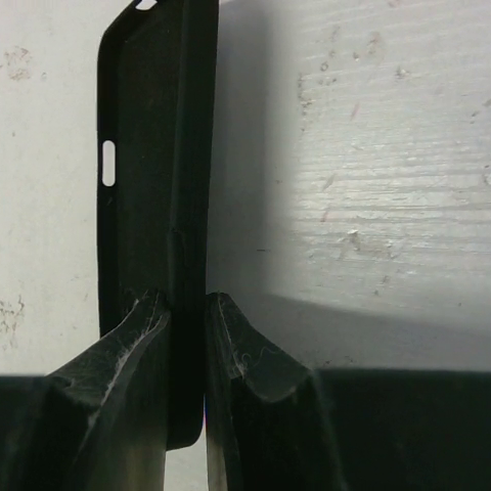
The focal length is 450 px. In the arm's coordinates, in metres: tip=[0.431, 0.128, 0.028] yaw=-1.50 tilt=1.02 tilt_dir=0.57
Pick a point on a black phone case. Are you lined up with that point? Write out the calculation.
Black phone case: pixel (159, 45)
Spot straight below the gripper: (221, 292)
Error right in the picture ≈ -0.020 m
Error up in the picture ≈ 0.092 m
Picture right, in the arm's axes = (cos(yaw), sin(yaw)) = (cos(-1.50), sin(-1.50)) = (0.071, -0.997)
Picture up, in the arm's axes = (-sin(yaw), cos(yaw)) = (0.997, 0.071)
Move = error right × picture right + error up × picture up = -0.020 × (0.071, -0.997) + 0.092 × (0.997, 0.071) = (0.090, 0.026) m
Target = tip + move = (0.431, 0.128) + (0.090, 0.026) = (0.521, 0.154) m
Distance to move = √(0.090² + 0.026²) = 0.094 m
Lined up (within 0.02 m)? 0.094 ≥ 0.02, so no
